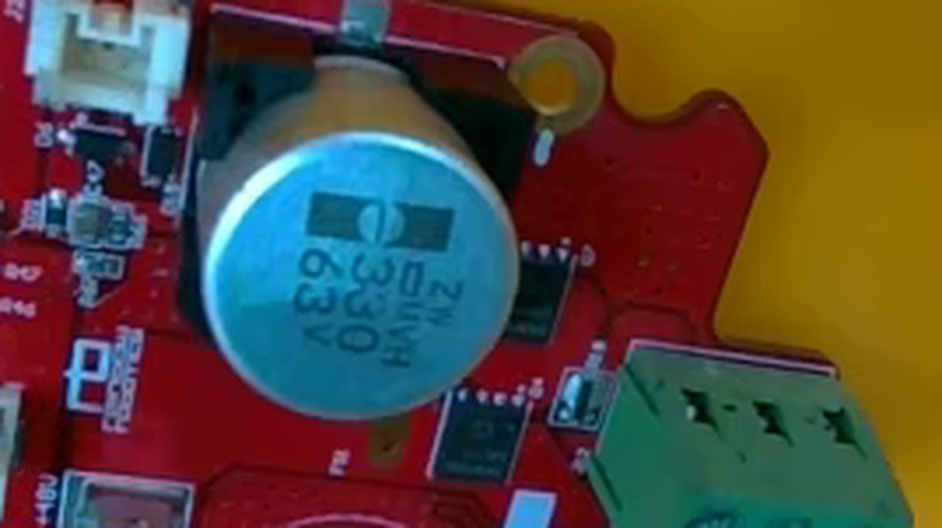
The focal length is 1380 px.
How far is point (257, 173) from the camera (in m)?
0.070
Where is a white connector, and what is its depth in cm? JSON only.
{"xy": [75, 50], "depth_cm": 7.6}
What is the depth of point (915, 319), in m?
0.097
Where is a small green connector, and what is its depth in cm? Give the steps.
Pixel: (691, 463)
Edge pixels: (598, 447), (902, 497)
Size in pixels = √((902 - 598)² + (497 - 447)²) = 308 px
Physical size ≈ 1.9 cm
Distance from the camera = focal length × physical size / size in pixels = 1380 × 1.9 / 308 = 8.5 cm
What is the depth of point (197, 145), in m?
0.079
